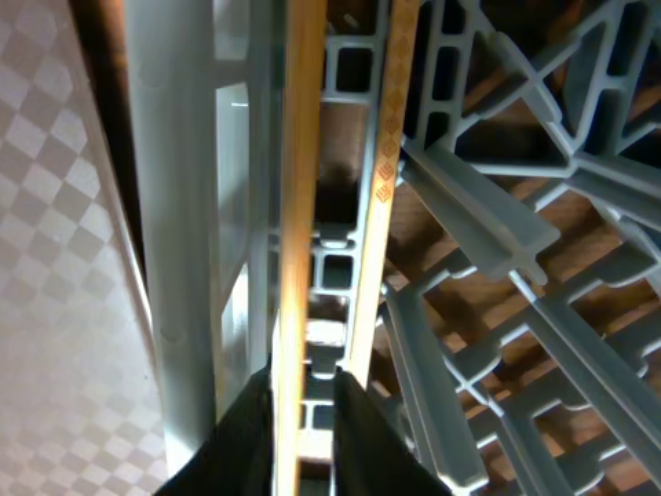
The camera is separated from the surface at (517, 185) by 15.9 centimetres.
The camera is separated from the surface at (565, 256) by 17.6 centimetres.
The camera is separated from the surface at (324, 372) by 17.9 centimetres.
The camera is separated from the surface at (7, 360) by 18.8 centimetres.
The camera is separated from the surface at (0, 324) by 18.1 centimetres.
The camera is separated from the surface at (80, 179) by 15.7 centimetres.
